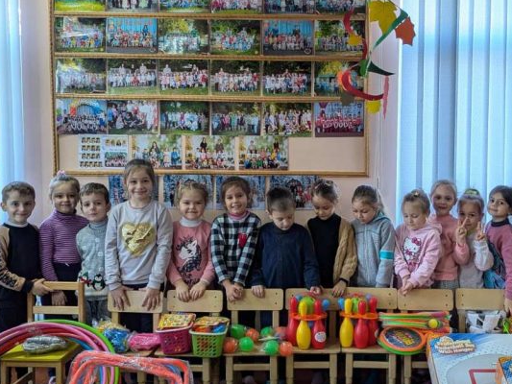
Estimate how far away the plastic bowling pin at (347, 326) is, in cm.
304.5
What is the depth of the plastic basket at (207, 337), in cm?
293.6
